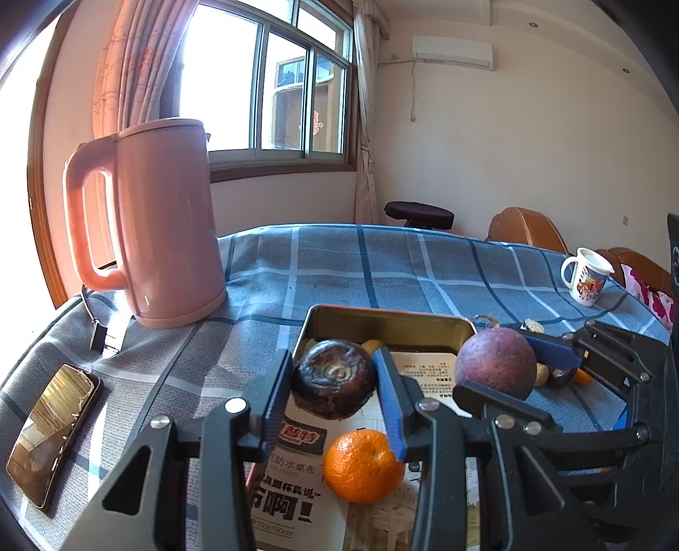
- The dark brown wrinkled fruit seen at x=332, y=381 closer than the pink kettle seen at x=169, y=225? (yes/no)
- Yes
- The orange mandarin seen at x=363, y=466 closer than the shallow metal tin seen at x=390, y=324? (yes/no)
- Yes
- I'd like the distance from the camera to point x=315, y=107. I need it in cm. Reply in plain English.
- From where the picture was taken, point x=315, y=107 is about 164.5cm away.
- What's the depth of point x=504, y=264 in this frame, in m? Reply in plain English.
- The distance from the camera to point x=504, y=264 is 0.401m.
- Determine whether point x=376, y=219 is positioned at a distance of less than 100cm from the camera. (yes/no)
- No
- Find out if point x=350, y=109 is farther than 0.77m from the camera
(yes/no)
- Yes
